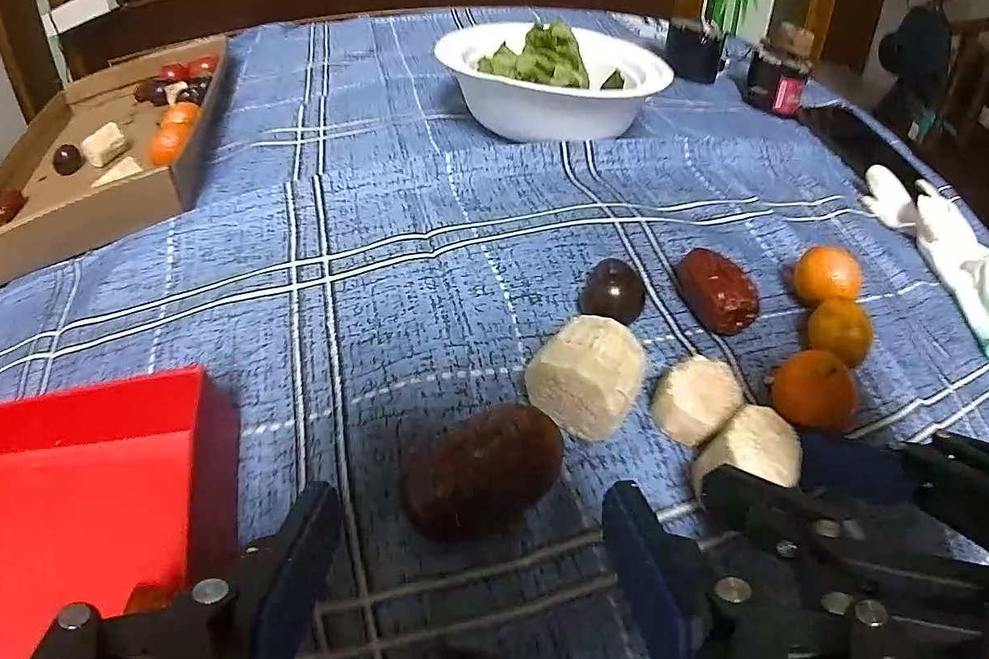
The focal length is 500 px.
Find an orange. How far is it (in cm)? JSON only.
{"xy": [812, 385], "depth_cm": 15.2}
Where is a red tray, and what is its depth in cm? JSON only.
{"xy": [136, 517], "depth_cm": 14.5}
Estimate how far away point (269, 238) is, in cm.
23.8
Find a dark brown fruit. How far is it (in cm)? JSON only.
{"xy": [499, 458], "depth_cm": 14.0}
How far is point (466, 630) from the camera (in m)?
0.13
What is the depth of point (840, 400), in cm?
14.7
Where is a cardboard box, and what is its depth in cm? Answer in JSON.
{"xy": [64, 219], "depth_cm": 21.4}
